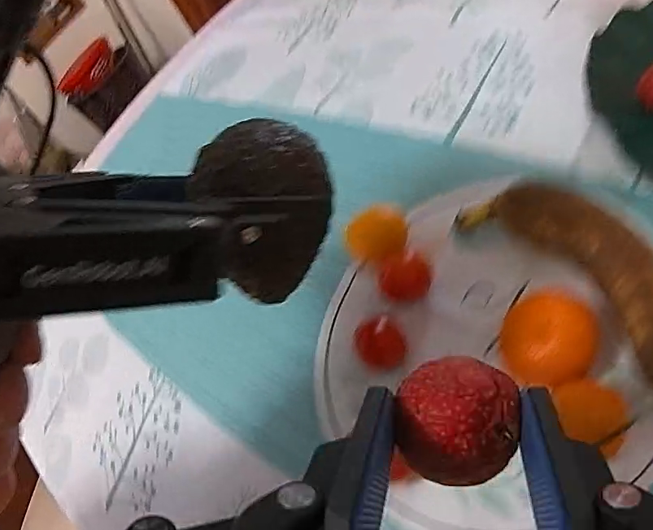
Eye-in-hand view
range the brown banana at (602, 266) to the spot at pixel (295, 92) - 0.32m
measured distance the spot at pixel (534, 182) to the spot at pixel (408, 117) - 0.13m
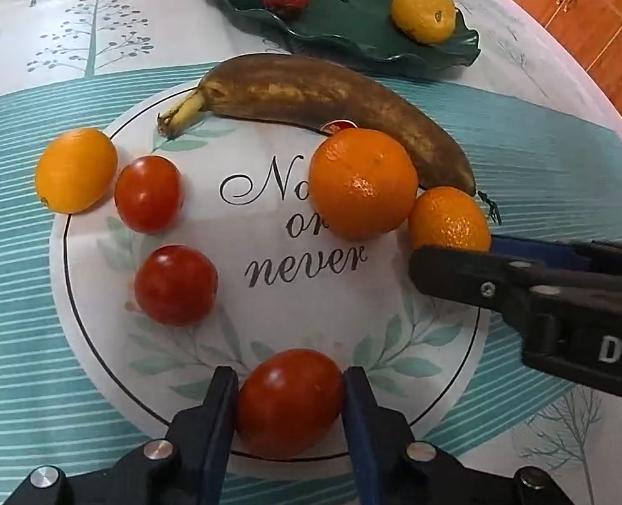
range the banana at (323, 109) to the tomato at (289, 401) - 0.13m
measured distance the spot at pixel (120, 51) to the plate at (286, 296) - 0.18m
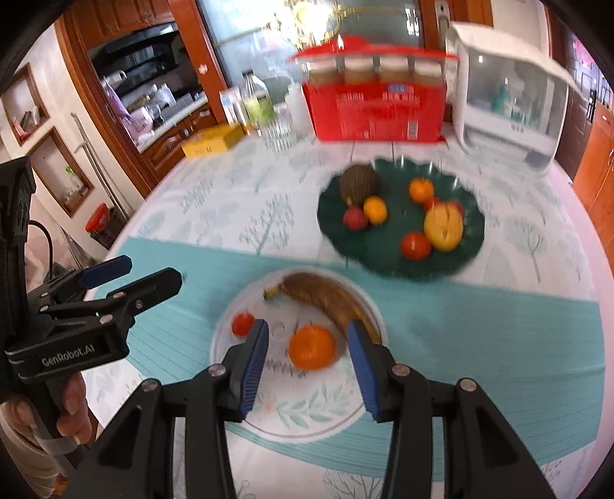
range the spot at pixel (278, 195) to the brown banana at (326, 297) - 0.24m
measured distance the orange at (312, 346) to the green dish at (399, 261) - 0.15m
